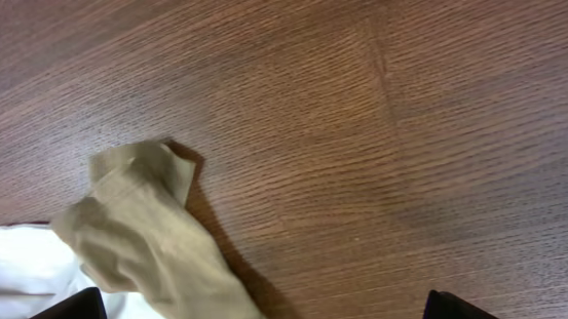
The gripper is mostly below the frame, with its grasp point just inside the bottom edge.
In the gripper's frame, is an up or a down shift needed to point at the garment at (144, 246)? down
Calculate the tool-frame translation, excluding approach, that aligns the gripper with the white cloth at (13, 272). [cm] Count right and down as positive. [-19.5, 9.2]
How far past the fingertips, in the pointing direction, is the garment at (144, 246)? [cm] 9.9
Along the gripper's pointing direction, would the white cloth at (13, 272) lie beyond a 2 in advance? yes
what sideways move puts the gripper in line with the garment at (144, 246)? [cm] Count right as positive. -8.0
